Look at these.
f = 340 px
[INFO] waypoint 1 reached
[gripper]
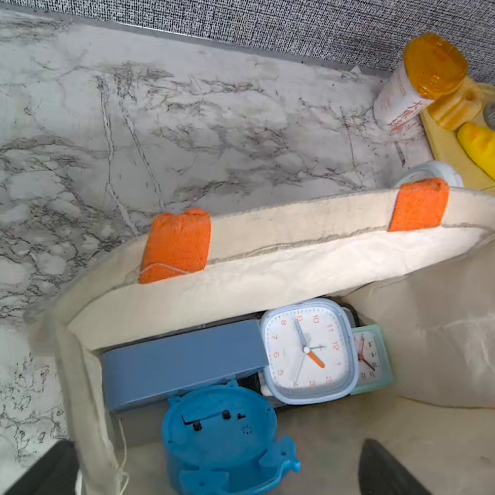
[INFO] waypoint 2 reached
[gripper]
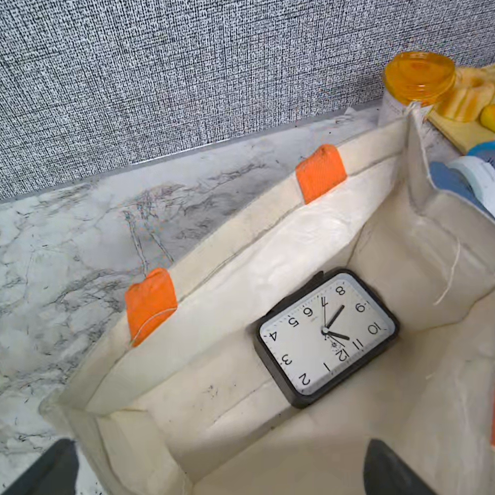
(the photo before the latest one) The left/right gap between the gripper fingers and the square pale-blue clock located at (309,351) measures 9.4 cm to the right.
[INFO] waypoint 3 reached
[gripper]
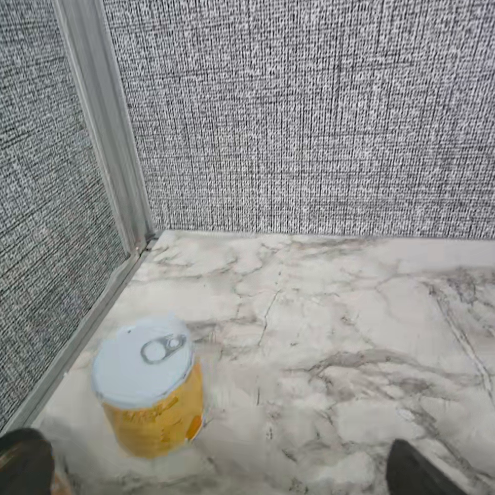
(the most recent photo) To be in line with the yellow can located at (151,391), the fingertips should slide 3.9 cm to the left.
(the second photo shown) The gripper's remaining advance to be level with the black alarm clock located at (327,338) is 26.1 cm.
